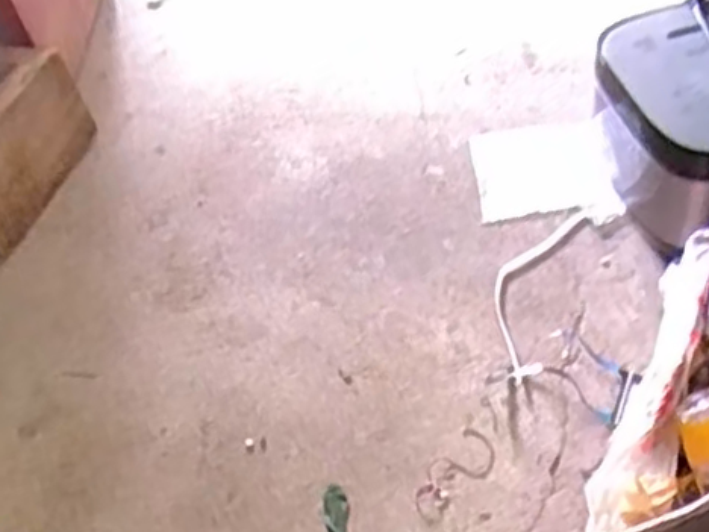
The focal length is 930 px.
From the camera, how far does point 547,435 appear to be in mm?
1102

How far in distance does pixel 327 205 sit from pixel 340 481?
1.490 feet

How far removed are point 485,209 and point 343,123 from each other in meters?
0.311

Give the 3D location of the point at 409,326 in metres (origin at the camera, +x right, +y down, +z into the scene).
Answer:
(0.073, 0.080, 1.230)

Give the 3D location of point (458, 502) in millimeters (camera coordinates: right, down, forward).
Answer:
(119, 270, 1068)

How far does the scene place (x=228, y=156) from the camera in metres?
1.499

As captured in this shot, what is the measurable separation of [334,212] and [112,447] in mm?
451

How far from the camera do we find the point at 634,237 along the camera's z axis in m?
1.282

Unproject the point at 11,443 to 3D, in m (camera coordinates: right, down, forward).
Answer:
(-0.428, 0.221, 1.215)

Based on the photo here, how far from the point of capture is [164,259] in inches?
54.27

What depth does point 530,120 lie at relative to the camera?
4.942 ft

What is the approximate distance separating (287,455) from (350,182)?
472 mm

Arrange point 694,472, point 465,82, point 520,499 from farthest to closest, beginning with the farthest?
1. point 465,82
2. point 520,499
3. point 694,472

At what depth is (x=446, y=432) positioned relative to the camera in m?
1.125

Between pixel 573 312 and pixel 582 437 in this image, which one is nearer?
pixel 582 437

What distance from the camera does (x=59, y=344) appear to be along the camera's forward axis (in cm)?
128.3

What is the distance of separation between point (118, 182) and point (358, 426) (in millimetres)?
603

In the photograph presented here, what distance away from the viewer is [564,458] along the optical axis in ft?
3.536

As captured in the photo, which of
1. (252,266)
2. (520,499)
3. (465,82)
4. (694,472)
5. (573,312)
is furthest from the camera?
(465,82)

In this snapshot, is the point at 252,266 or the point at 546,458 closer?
the point at 546,458

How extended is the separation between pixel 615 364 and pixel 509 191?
33.7 centimetres

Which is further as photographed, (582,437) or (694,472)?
(582,437)

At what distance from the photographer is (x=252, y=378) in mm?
1221
